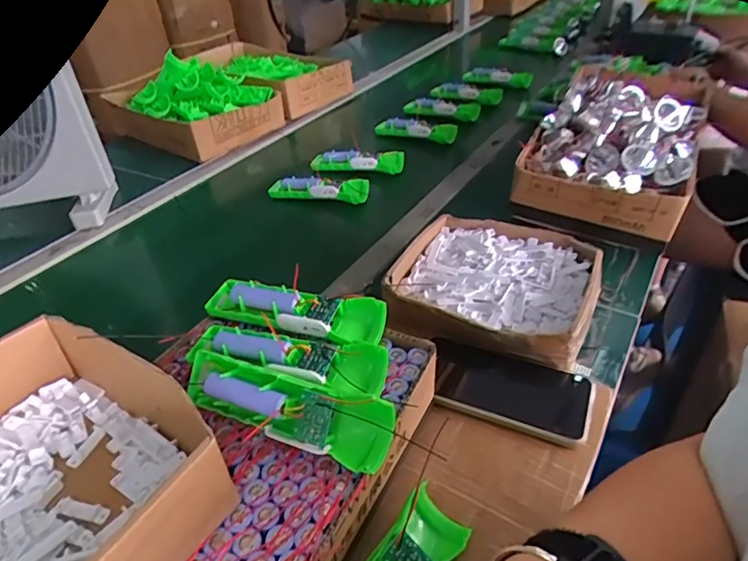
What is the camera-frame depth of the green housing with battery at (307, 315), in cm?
46.3
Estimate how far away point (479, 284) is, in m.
0.562
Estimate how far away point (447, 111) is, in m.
1.111
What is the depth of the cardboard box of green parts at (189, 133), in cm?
108.5
